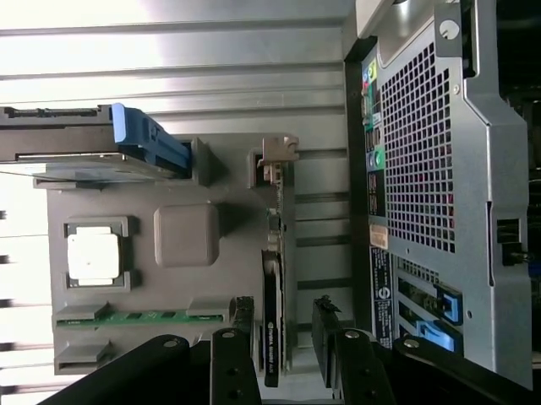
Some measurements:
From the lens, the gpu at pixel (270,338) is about 22.6 cm away.
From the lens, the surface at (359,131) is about 28.6 cm away.
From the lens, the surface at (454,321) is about 16.0 cm away.
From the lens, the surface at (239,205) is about 29.8 cm away.
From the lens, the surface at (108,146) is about 14.4 cm away.
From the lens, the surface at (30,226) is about 29.8 cm away.
